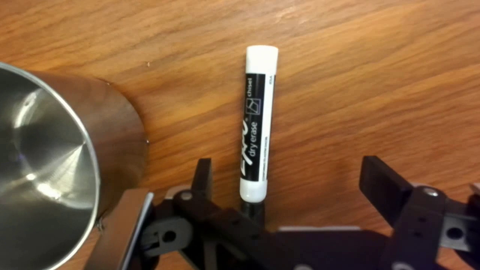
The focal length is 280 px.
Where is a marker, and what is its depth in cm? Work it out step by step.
Position in the image: (258, 120)
Endpoints: (242, 134), (270, 136)
Size in the image = √((270 - 242)² + (136 - 134)²) = 28 px
Actual size ≈ 1.7 cm
Depth = focal length × actual size / size in the image = 280 × 1.7 / 28 = 17.0 cm
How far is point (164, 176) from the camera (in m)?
0.185
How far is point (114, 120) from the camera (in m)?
0.145
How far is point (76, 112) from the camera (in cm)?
11.7
